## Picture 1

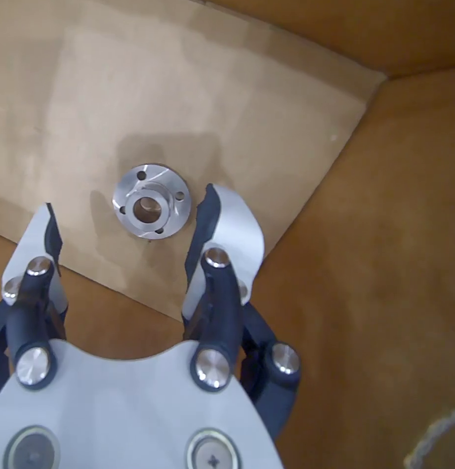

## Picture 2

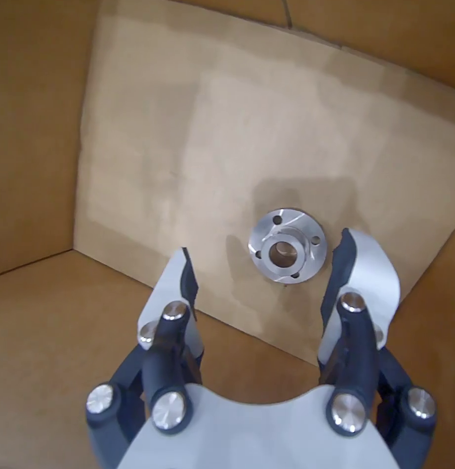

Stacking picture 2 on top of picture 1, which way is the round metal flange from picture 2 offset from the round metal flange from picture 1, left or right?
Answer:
right
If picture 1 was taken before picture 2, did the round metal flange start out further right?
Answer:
no
